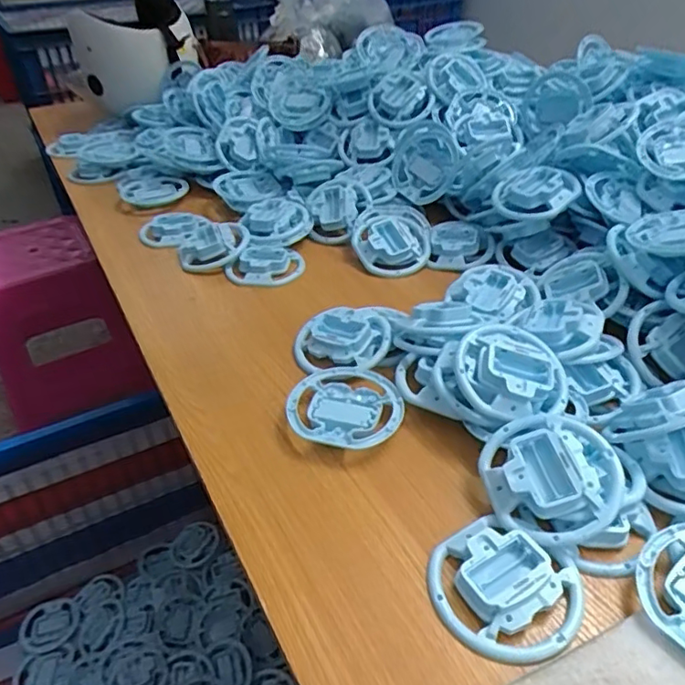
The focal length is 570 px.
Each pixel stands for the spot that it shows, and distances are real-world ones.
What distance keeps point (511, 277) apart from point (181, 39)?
887 mm

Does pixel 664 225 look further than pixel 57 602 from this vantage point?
No

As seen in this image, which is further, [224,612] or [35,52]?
[35,52]

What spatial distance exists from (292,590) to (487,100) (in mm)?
775

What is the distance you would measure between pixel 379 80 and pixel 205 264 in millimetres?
420

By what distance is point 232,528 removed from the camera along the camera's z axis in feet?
1.49

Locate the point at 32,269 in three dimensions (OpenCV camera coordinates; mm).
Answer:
(-692, -162, 1264)

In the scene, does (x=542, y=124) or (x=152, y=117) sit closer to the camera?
(x=542, y=124)

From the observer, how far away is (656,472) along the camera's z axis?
0.45m

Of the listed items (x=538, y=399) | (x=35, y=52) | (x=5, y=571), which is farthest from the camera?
(x=35, y=52)

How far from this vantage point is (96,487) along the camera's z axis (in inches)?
40.35

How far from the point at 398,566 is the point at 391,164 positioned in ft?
2.05

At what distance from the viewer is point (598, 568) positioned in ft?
1.35

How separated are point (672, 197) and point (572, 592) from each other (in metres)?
0.46

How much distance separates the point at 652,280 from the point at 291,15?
3.522 ft

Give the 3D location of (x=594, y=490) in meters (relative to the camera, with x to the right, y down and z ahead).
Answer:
(0.184, 0.108, 0.415)

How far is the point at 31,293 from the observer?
123.0 cm

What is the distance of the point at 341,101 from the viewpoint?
93.9cm

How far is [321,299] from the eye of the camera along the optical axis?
70.6 cm

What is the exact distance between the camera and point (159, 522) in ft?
3.77

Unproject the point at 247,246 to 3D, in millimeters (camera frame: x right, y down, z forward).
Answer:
(-128, -130, 766)

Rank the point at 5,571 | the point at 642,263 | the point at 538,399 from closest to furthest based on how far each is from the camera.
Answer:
1. the point at 538,399
2. the point at 642,263
3. the point at 5,571

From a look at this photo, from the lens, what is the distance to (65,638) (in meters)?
1.03
